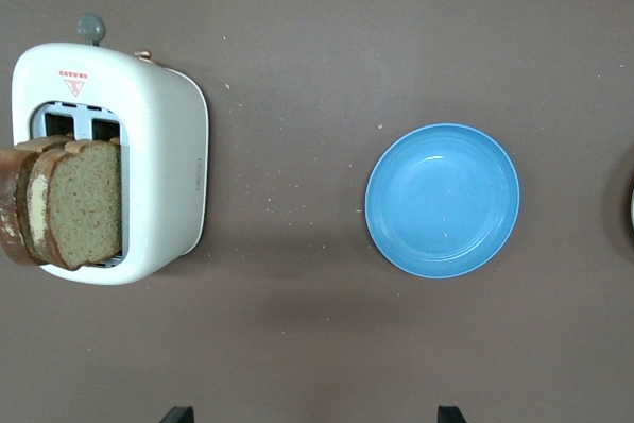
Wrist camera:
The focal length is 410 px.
Work out the camera-relative left/right, up/down and forward/back move that takes the toaster at (92,92) to the spot where the bread slice at (74,185) is. -> 0.002 m left, 0.085 m down, 0.021 m back
in the image, relative to the toaster, is the blue plate at (442,193) left or right? -> Right
Which way in the image, up or down, should the robot move the toaster to put it at the blue plate at (442,193)? -> Down
Tell me: is the blue plate at (442,193) closer to or farther from the camera than the bread slice? -> Farther
